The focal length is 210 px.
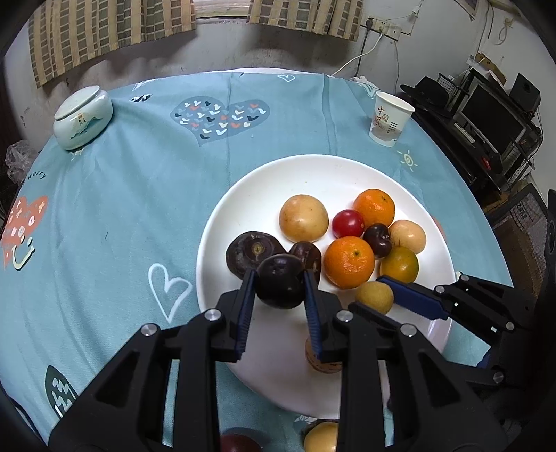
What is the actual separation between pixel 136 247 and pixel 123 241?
19mm

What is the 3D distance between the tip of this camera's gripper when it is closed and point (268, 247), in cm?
4.0

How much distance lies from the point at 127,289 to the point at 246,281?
13.6 centimetres

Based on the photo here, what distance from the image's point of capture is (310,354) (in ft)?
0.409

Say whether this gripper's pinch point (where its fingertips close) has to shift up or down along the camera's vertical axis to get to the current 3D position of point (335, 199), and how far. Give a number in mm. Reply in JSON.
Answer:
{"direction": "up", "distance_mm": 59}

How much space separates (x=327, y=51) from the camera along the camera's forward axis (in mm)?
760

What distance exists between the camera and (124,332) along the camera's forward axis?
13.2 cm

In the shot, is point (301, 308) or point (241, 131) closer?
point (301, 308)

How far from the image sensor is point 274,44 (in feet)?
2.334

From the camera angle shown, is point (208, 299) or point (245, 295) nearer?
point (245, 295)

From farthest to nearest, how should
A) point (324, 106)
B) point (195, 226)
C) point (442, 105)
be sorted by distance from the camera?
point (442, 105)
point (324, 106)
point (195, 226)

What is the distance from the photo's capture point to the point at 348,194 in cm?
23.5

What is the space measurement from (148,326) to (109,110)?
428 millimetres

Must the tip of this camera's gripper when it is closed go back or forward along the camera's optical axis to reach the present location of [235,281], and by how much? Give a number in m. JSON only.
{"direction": "forward", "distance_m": 0.037}

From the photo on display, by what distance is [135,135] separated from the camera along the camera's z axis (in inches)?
10.38

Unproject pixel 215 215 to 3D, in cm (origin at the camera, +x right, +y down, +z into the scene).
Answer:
(-5.1, -0.4, 17.0)

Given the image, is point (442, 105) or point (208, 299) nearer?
point (208, 299)

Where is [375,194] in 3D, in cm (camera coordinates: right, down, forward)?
(9.8, -2.6, 19.8)

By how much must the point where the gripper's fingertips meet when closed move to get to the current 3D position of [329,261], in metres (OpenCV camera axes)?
(0.042, -0.001, 0.038)

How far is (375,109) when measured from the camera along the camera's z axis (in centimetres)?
29.9

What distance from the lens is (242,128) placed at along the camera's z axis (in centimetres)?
30.0

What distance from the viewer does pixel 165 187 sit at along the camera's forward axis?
219mm

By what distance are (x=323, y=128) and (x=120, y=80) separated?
993mm

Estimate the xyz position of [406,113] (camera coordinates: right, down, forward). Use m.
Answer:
(0.205, -0.172, 0.265)

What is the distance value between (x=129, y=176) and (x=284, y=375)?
0.277 meters

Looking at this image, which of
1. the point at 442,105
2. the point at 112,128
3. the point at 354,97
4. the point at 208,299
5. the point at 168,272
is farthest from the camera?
the point at 442,105

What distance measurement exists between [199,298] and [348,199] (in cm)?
18.4
